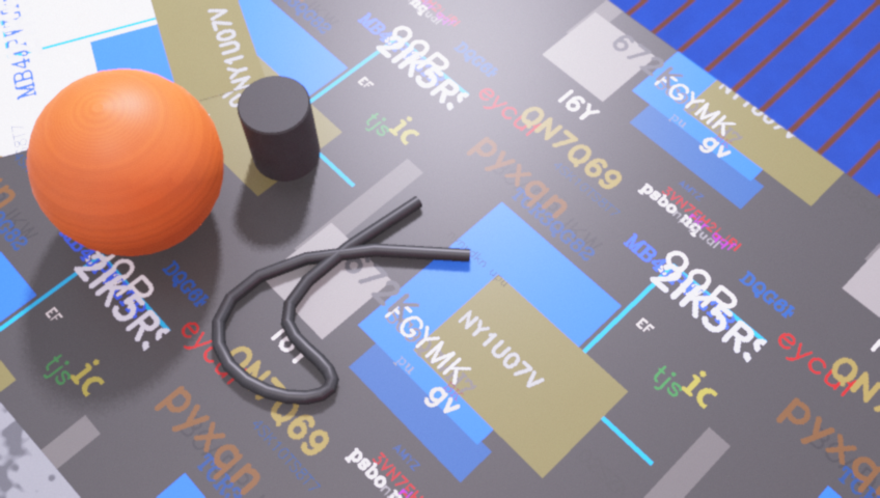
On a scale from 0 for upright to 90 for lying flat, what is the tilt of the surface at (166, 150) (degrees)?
42
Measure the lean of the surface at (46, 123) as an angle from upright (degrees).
54
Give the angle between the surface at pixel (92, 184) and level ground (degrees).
47
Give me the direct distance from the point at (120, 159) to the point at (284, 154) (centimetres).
6.8
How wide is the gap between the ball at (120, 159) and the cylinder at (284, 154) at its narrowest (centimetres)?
0.9
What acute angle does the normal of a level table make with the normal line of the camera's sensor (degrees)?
28
